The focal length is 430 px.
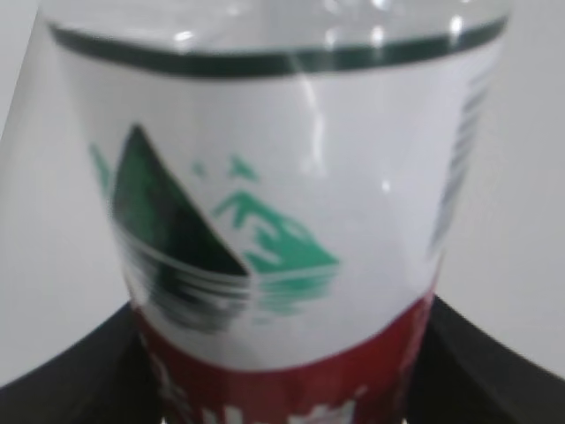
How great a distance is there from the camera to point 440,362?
0.085 meters

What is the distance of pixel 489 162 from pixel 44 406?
248 mm

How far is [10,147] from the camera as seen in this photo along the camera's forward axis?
0.343 meters

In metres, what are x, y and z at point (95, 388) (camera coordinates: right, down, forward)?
(-0.029, 0.029, 0.067)

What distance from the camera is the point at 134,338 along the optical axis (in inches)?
3.28

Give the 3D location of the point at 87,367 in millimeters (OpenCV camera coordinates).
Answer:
(-33, 28, 73)

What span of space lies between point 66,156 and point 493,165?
0.971ft

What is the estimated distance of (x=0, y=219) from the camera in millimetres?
327

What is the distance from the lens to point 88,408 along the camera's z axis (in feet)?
0.205

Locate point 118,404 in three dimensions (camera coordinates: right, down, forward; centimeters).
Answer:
(-2.8, 3.5, 7.4)

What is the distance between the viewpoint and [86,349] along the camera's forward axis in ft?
0.260

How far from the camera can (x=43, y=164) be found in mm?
334

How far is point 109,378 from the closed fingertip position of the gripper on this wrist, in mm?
57

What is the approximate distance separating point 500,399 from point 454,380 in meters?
0.015

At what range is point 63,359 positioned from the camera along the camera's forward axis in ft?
0.251

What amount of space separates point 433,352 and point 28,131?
0.355 metres

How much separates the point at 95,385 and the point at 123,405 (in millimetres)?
12

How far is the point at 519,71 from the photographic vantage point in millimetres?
257
